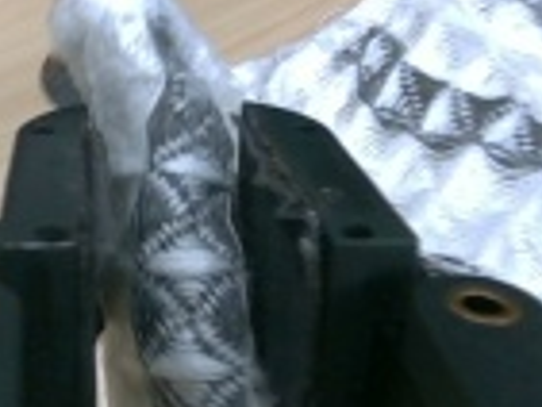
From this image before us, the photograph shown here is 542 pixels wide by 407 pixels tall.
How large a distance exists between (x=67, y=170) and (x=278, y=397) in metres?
0.032

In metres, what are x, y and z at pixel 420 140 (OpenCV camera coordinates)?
(0.024, -0.011, 0.147)

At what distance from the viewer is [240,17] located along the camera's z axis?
0.405m

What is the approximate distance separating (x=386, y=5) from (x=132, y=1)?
0.063 m

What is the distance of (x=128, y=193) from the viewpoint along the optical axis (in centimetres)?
9.8

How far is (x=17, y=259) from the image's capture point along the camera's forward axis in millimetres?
72

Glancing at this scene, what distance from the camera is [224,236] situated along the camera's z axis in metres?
0.097

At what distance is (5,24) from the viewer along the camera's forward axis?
35.6cm

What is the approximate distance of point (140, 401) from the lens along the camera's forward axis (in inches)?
3.90

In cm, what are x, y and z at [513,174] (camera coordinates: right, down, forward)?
(3.7, -0.5, 14.4)

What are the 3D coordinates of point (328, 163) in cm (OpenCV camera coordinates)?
(0.6, -0.4, 9.0)

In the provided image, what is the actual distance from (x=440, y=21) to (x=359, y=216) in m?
0.081

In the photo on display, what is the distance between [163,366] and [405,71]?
0.258 feet

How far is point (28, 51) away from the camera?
35.3 cm

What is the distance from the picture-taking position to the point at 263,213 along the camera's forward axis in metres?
0.092

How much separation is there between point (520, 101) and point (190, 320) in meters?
0.078

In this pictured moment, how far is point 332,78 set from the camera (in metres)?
0.149
